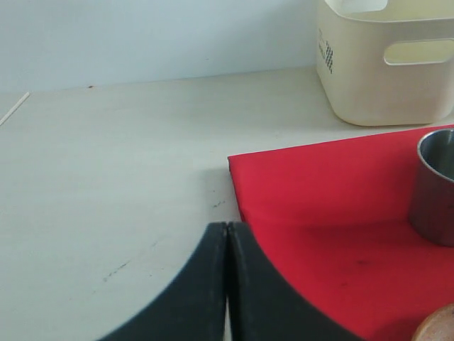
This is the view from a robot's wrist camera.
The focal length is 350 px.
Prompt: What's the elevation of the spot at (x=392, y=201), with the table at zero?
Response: 1.5 cm.

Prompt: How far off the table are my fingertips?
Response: 17.1 cm.

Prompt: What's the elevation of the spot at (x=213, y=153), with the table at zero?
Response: 0.0 cm.

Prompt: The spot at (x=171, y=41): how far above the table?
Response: 7.3 cm.

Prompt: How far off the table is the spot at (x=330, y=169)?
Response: 2.6 cm.

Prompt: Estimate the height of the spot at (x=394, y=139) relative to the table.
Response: 3.9 cm.

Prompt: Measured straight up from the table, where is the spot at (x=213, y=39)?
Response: 6.8 cm.

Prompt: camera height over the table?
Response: 26.7 cm.

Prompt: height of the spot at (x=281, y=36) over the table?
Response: 6.3 cm.

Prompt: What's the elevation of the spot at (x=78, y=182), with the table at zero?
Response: 0.0 cm.

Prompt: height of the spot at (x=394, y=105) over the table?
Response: 3.3 cm.

